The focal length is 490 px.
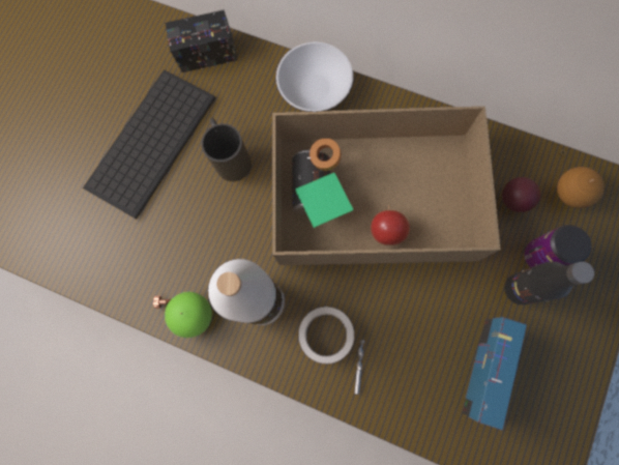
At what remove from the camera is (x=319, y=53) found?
1001 millimetres

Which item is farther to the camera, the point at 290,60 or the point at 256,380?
the point at 290,60

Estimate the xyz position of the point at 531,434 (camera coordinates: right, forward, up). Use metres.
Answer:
(0.390, 0.857, -0.355)

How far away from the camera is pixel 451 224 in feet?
3.09

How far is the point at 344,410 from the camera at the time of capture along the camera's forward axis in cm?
87.9

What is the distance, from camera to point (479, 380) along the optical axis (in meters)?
0.83

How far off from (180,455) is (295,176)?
4.051 feet

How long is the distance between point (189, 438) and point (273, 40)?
1.56 m

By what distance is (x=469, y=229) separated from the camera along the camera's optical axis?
3.074ft

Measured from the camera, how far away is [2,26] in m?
1.08

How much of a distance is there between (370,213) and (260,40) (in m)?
0.45

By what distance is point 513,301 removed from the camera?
0.90 m

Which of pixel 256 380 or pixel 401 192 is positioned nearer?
pixel 256 380

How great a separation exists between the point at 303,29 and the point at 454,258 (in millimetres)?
1463

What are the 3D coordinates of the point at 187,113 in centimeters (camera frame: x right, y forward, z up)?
(-25.1, 100.2, 24.6)

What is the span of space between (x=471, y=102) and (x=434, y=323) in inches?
50.61

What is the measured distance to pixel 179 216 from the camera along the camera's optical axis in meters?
0.97

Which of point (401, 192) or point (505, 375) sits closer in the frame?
point (505, 375)

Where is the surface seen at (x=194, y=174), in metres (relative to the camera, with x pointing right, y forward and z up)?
(-0.235, 0.988, 0.118)

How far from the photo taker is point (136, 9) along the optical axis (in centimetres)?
107.7

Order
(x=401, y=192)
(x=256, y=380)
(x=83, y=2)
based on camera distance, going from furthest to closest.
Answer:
(x=83, y=2), (x=401, y=192), (x=256, y=380)

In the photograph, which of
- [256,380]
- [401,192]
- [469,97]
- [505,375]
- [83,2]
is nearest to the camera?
[505,375]

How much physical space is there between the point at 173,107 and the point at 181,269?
0.34m
